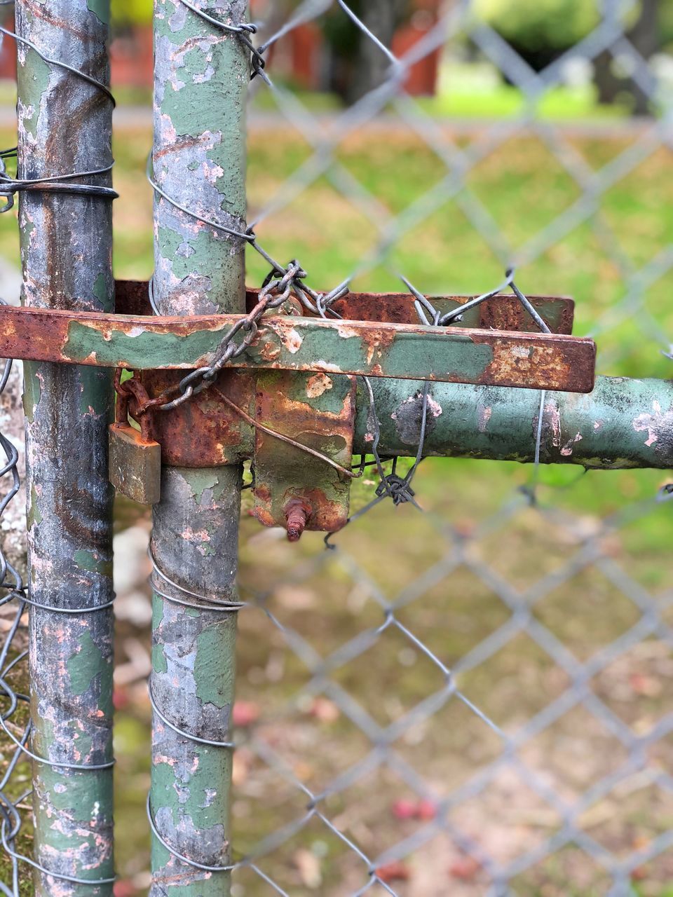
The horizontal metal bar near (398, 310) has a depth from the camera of 0.726 metres.
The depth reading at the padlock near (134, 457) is 0.664 metres.
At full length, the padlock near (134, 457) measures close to 0.055 metres.
